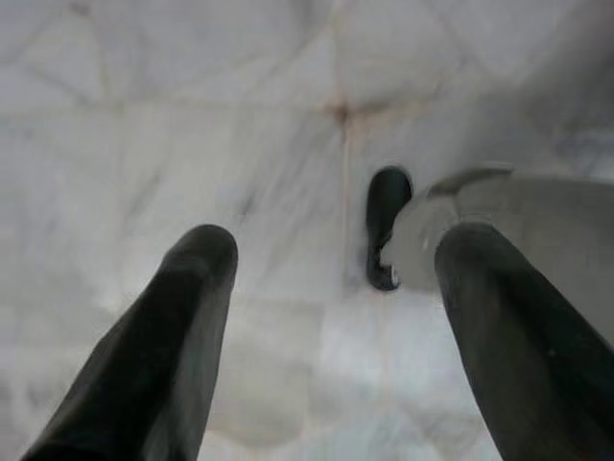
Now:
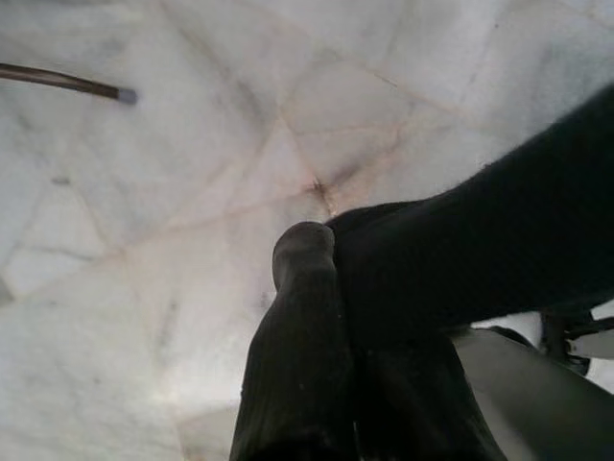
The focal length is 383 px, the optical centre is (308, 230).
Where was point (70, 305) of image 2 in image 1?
[49, 141]
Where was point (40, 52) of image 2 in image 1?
out of view
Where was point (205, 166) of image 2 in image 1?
[236, 47]
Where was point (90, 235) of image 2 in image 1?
[93, 76]
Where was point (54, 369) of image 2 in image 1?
[13, 199]
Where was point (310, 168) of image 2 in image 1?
[341, 89]
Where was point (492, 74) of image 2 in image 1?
[553, 61]
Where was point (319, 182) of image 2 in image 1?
[345, 107]
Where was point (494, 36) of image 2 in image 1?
[570, 23]
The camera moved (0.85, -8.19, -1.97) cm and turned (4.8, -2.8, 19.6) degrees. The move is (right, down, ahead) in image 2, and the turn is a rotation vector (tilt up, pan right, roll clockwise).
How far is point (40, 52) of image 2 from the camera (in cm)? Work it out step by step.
Match in image 1: out of view, so can't triangulate
Depth ≈ 74.2 cm
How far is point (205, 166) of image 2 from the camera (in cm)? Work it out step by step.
Match in image 1: (236, 47)
Lens distortion: small
With the camera's turn undone = (236, 47) rotated by (-4.8, 2.8, -19.6) degrees = (208, 116)
Shift in y = 116 - 166 = -50 px
Pixels from centre = 116 - 230 = -114 px
Depth = (focal length * move down - pixels from centre * move ahead) / shift = (383 * (-8.19) - (-114) * (-1.97)) / (-50) = (-3136.77 - 224.58) / (-50) = -3361.35 / (-50) = 67.2 cm
